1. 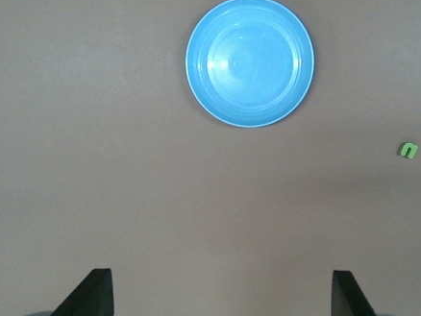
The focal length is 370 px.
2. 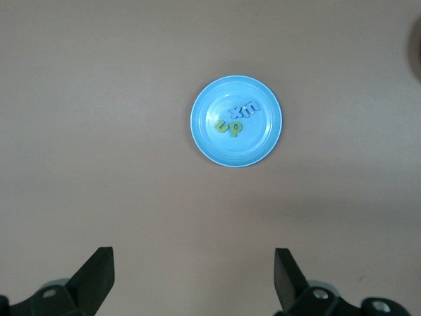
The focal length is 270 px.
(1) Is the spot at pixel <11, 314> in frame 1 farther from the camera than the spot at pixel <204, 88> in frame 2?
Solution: yes
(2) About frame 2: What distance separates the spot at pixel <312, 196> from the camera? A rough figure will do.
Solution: 630 millimeters
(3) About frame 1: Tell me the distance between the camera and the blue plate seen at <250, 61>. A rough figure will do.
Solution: 588 millimeters
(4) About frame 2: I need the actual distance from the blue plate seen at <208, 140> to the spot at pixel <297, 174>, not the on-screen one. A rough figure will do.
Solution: 217 millimeters
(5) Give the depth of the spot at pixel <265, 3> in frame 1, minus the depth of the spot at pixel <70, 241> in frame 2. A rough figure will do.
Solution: -109 millimeters
